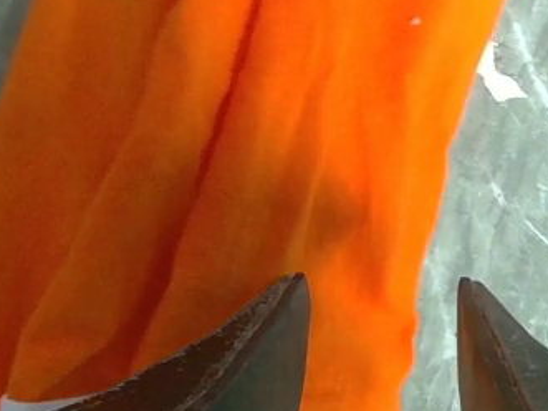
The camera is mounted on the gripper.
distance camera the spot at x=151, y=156 14 cm.
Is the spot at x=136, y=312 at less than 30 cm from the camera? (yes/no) Yes.
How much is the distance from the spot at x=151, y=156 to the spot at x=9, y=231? 3 cm.
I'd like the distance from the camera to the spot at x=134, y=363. 14 cm.
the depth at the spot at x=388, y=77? 16 cm.
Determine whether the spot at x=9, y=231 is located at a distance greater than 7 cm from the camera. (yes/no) Yes.
